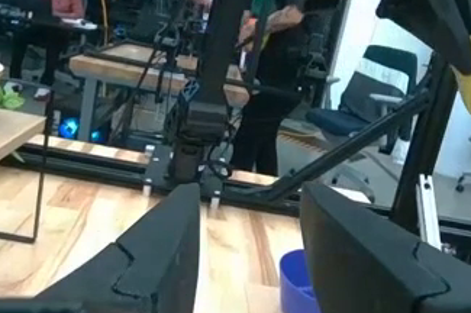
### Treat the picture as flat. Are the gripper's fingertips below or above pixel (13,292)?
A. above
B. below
A

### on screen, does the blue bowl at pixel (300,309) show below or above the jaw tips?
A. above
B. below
B

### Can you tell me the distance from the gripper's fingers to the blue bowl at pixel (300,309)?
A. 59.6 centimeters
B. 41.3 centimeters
B

